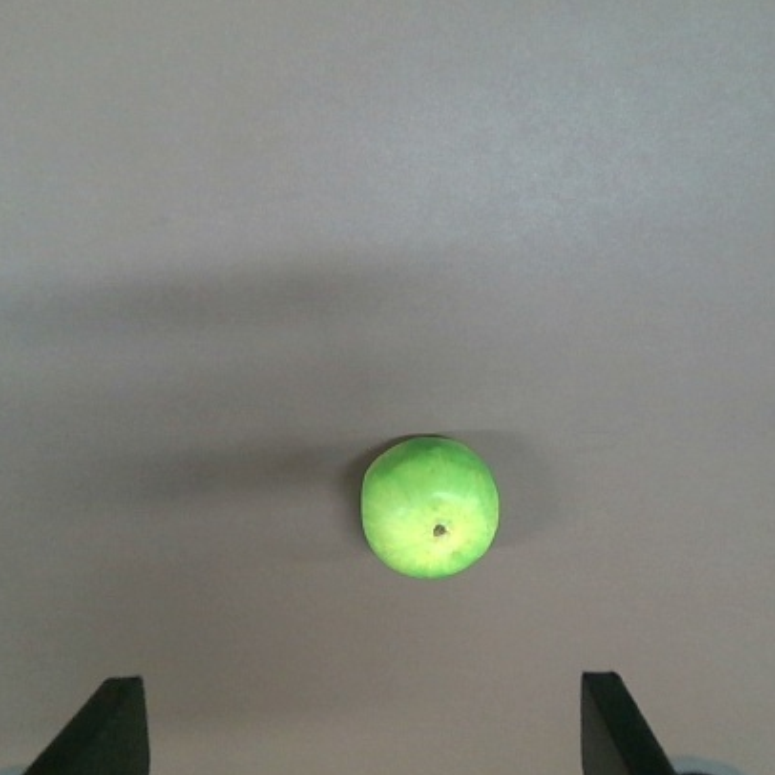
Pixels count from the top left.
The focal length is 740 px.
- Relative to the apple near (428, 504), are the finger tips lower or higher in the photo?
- lower
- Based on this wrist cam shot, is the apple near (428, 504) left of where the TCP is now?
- no
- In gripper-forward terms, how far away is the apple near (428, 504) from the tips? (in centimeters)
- around 23.0 centimeters
